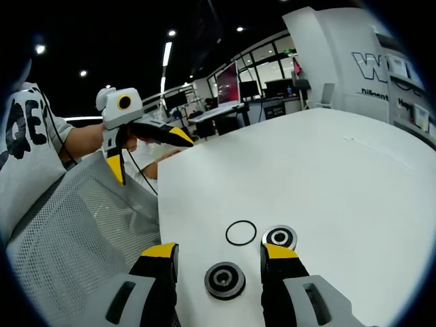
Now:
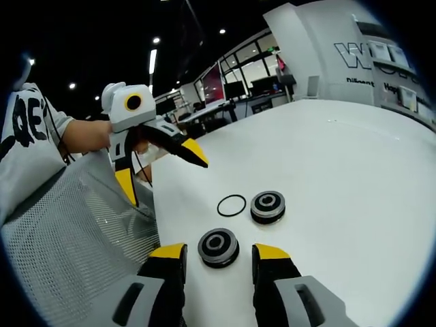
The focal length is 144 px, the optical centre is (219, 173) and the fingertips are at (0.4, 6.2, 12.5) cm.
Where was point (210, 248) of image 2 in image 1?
[218, 283]
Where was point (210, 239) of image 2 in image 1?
[217, 273]
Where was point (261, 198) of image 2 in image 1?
[273, 234]
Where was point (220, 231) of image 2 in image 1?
[227, 266]
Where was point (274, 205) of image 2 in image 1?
[286, 243]
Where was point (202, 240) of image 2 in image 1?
[209, 272]
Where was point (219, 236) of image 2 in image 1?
[227, 272]
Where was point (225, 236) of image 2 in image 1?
[232, 271]
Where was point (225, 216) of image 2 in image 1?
[234, 244]
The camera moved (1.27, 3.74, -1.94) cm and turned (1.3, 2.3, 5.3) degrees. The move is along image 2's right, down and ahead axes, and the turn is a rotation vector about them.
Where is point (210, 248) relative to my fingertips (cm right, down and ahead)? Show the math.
In image 1: (218, 283)
Lens distortion: too large to triangulate
Estimated depth: about 13.1 cm
Right of the camera: about -0.9 cm
Down from the camera: about 7.5 cm
From the fingertips = (right, down, depth) - fingertips = (-0.9, 7.5, 13.1) - (0.4, 6.2, 12.5) = (-1.3, 1.3, 0.6) cm
Would the fingertips close on that exact spot? maybe
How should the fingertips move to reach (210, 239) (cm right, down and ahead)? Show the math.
In image 1: (217, 273)
Lens distortion: too large to triangulate
Estimated depth: about 14.1 cm
Right of the camera: about -1.0 cm
Down from the camera: about 7.0 cm
From the fingertips = (right, down, depth) - fingertips = (-1.0, 7.0, 14.1) - (0.4, 6.2, 12.5) = (-1.4, 0.8, 1.6) cm
Would the fingertips close on that exact spot? no
